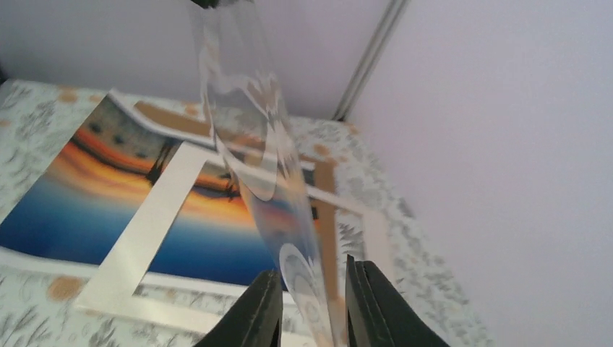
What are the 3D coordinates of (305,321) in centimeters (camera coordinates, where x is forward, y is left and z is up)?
(40.0, 0.3, -18.8)

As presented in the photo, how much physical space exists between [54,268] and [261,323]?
393mm

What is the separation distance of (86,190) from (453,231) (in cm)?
59.5

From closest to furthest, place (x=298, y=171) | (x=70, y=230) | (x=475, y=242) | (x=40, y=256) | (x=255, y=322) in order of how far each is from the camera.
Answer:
1. (x=255, y=322)
2. (x=40, y=256)
3. (x=70, y=230)
4. (x=475, y=242)
5. (x=298, y=171)

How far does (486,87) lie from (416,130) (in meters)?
0.17

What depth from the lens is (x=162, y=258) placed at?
39.0 cm

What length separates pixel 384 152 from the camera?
2.439 feet

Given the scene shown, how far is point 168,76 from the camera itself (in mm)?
653

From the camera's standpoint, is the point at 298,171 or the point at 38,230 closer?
the point at 38,230

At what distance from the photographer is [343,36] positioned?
2.336 ft

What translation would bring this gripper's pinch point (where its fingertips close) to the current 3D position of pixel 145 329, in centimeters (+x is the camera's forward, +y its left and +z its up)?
(24.0, 17.9, -13.3)

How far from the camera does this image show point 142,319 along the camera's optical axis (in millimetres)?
340

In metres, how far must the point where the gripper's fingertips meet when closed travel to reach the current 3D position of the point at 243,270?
0.35

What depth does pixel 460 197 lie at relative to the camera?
1.836ft

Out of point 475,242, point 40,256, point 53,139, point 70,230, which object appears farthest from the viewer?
point 475,242

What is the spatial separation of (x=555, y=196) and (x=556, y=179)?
2.3 cm

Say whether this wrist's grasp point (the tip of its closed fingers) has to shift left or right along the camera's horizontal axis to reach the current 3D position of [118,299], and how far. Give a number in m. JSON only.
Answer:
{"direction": "left", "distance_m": 0.214}

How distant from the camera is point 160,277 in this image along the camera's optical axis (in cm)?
37.5

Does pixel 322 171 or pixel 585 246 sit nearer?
pixel 585 246

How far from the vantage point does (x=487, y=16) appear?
1.686 ft

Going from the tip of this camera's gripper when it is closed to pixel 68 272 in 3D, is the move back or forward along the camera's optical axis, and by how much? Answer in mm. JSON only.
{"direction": "forward", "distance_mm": 248}

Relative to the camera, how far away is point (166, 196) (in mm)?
458

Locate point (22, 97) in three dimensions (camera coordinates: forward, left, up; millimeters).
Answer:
(498, 462, 128)

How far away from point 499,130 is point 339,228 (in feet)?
1.01

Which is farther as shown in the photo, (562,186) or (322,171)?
(322,171)

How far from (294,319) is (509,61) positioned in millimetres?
500

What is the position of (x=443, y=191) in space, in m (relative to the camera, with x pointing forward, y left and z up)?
(0.594, -0.260, -0.030)
